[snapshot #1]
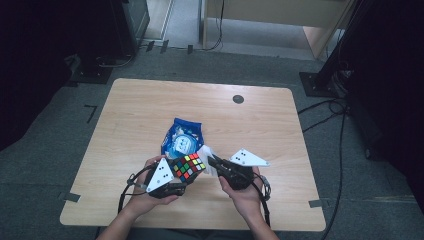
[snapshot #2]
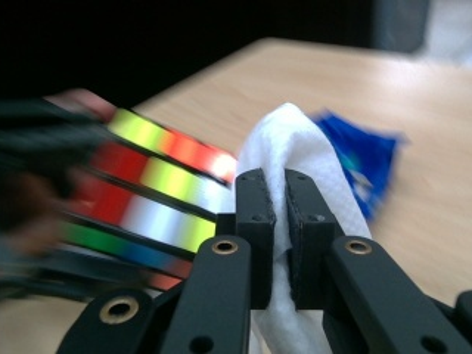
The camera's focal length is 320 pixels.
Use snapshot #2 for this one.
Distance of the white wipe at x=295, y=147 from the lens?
0.12 meters.

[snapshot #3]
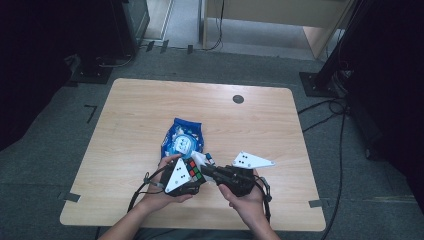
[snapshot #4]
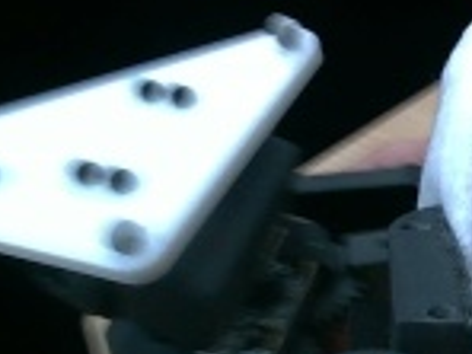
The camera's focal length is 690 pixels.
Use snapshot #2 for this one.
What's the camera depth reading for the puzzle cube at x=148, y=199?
Around 0.15 meters.

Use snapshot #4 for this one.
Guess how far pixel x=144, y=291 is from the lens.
About 0.13 meters.

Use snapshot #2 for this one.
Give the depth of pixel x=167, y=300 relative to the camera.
0.06 meters or so.

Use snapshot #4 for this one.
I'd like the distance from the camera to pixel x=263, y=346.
Somewhere near 0.15 meters.

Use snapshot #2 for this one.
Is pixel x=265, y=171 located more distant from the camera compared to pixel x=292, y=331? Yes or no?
yes

